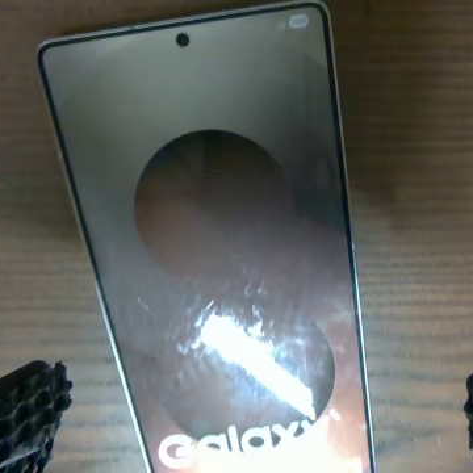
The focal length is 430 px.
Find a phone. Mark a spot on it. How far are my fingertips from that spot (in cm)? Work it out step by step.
Where the fingertips would meet: at (263, 388), depth ≈ 9.5 cm
Phone: at (195, 105), depth ≈ 11.2 cm
Ahead = object depth - fingertip depth = 11.2 - 9.5 = 1.7 cm
Right of the fingertips ≈ -1.8 cm
Down from the fingertips ≈ -6.8 cm
Total distance = √(ahead² + right² + down²) = √(1.7² + (-1.8)² + (-6.8)²) = 7.2 cm
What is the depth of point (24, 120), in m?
0.118
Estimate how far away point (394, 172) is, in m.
0.130
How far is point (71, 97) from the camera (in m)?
0.109
